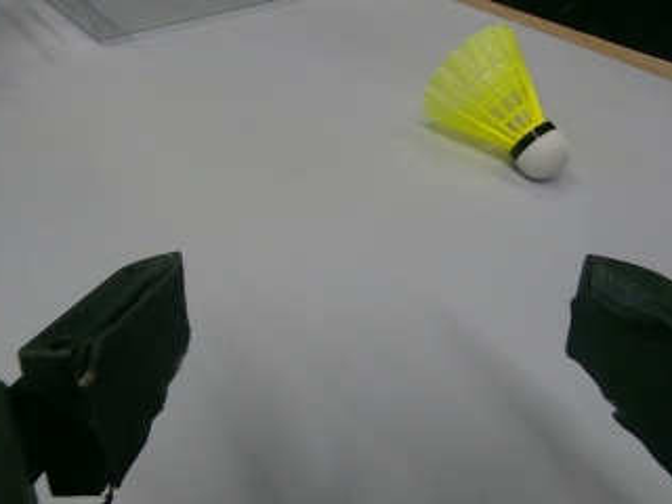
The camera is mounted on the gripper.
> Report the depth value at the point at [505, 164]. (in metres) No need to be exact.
About 0.26 m
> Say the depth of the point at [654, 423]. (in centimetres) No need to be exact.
About 7 cm
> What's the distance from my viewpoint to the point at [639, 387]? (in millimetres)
About 73 mm
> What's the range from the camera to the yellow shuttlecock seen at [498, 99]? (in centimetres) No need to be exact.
About 24 cm
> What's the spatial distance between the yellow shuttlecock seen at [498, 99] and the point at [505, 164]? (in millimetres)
About 36 mm
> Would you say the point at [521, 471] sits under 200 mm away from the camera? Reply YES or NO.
YES
